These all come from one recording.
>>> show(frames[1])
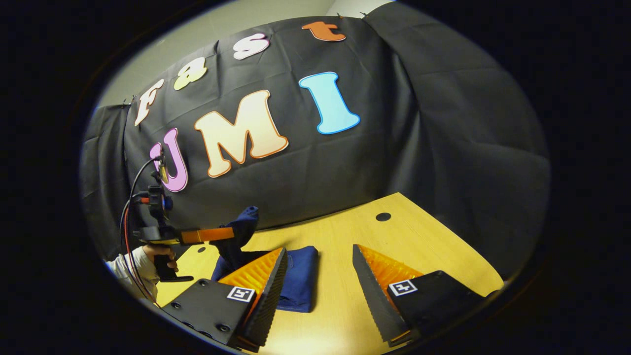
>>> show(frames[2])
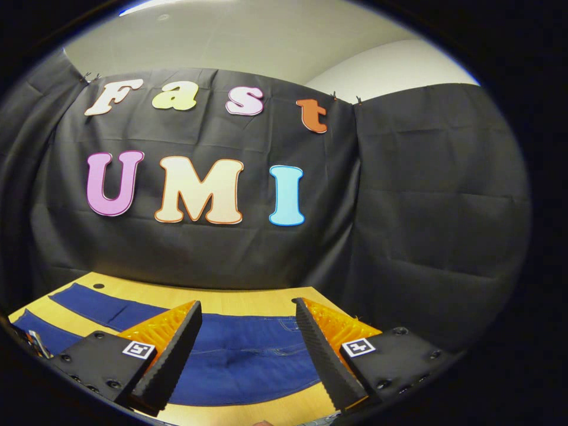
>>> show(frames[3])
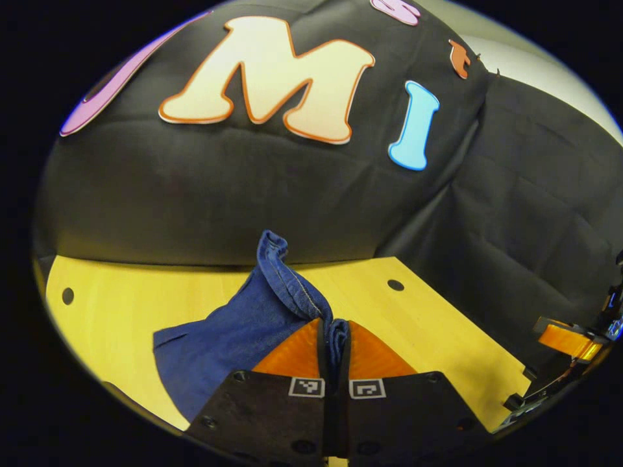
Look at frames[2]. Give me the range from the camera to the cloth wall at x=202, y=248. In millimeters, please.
Depth: 692mm.
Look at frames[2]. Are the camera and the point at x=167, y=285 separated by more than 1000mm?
No.
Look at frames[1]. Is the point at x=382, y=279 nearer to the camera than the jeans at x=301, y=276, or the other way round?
Looks like the point at x=382, y=279.
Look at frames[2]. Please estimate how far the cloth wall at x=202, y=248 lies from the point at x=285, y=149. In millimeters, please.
Estimated: 618mm.
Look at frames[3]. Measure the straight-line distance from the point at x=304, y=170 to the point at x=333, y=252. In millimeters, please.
267mm or so.
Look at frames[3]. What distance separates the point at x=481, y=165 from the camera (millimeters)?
The camera is 520mm from the point at x=481, y=165.
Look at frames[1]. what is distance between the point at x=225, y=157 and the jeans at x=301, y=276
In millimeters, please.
That's roughly 547mm.
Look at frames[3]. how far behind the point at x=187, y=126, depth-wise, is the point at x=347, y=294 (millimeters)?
Around 235mm deeper.
